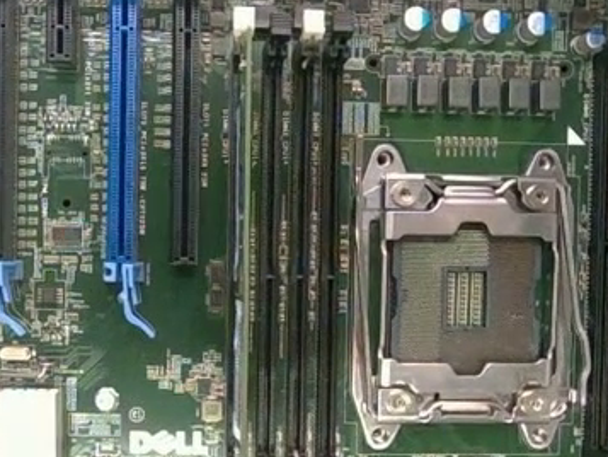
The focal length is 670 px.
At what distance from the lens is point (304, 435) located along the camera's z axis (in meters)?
0.22

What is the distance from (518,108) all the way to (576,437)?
115mm

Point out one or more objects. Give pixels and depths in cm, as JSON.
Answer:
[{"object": "white end latches", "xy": [246, 26], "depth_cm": 21.1}]

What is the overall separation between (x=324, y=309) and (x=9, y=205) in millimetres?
111

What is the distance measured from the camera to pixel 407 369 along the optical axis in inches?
8.92

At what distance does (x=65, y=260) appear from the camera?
0.22 m

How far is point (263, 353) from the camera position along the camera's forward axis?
22.3 centimetres

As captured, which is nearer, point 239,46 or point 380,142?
point 239,46

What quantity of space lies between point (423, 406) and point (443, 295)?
3.8cm

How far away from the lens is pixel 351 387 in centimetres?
22.8

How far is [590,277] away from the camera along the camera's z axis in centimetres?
24.2

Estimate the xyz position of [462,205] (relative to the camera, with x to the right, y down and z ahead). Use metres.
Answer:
(0.051, -0.007, 0.229)

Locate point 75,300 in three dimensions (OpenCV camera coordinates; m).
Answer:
(-0.076, 0.024, 0.217)

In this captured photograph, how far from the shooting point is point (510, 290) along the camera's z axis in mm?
236

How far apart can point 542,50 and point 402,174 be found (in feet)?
0.22

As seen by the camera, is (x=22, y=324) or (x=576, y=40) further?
(x=576, y=40)

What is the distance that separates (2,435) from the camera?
203 millimetres
